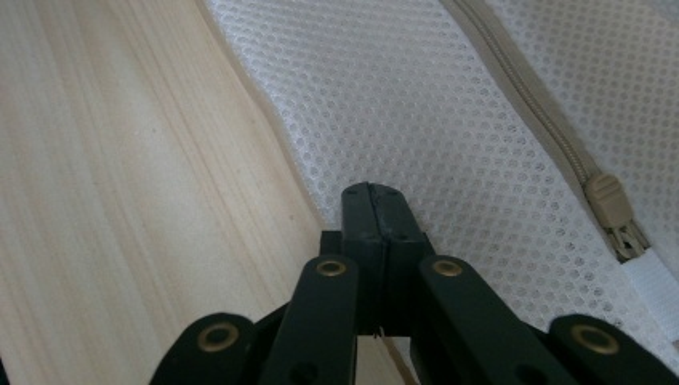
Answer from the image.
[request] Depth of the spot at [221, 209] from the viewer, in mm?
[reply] 114
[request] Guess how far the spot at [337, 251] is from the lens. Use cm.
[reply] 7.8
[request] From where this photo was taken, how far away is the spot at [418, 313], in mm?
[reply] 65
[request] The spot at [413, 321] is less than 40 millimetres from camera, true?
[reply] Nope.
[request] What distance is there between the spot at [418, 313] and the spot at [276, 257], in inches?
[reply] 2.3
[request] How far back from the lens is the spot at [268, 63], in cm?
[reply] 12.2
